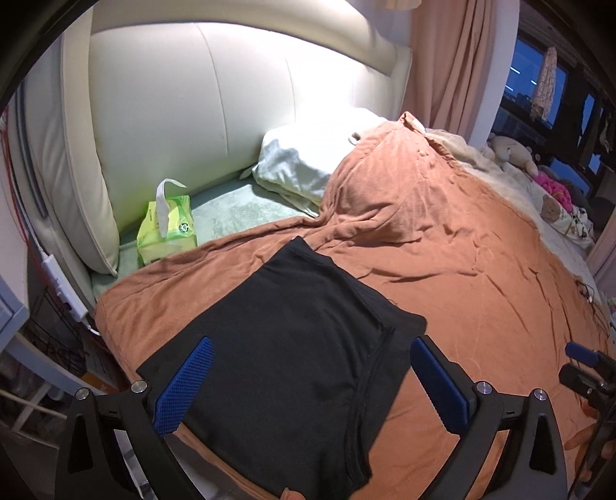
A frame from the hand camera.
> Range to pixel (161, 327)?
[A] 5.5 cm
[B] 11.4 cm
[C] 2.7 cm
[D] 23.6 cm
[D] 23.6 cm
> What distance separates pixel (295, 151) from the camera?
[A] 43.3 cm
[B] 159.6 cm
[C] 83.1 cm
[A] 43.3 cm
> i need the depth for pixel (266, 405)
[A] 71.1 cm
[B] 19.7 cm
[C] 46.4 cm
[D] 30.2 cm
[B] 19.7 cm
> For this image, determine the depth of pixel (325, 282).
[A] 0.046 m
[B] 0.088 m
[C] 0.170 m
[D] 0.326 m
[D] 0.326 m
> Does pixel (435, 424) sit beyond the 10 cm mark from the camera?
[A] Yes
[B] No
[A] Yes
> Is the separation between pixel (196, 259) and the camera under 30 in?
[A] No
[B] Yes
[B] Yes
